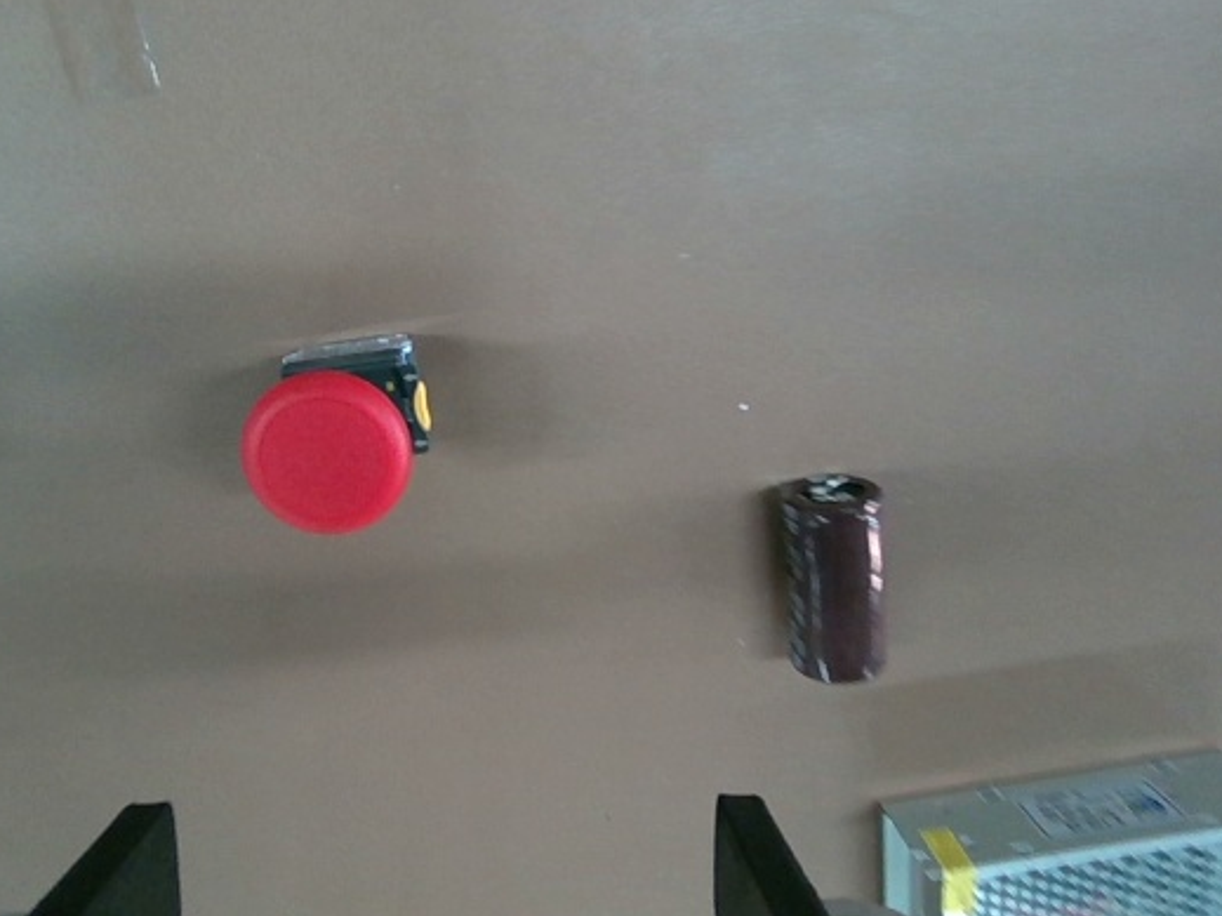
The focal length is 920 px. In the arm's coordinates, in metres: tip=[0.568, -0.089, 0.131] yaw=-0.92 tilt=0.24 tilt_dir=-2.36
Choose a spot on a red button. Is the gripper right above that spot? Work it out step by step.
Red button: at (326, 443)
Going straight down, the gripper lands at: (461, 532)
Gap right in the picture ≈ -0.027 m
Gap up in the picture ≈ 0.053 m
Picture right, in the arm's axes = (cos(yaw), sin(yaw)) = (cos(-0.92), sin(-0.92)) = (0.606, -0.796)
Picture up, in the arm's axes = (-sin(yaw), cos(yaw)) = (0.796, 0.606)
Move = gap right × picture right + gap up × picture up = -0.027 × (0.606, -0.796) + 0.053 × (0.796, 0.606) = (0.026, 0.054) m
Target = tip + move = (0.568, -0.089) + (0.026, 0.054) = (0.594, -0.035) m
Distance to move = √(0.026² + 0.054²) = 0.060 m
Lined up (within 0.02 m)? 0.060 ≥ 0.02, so no
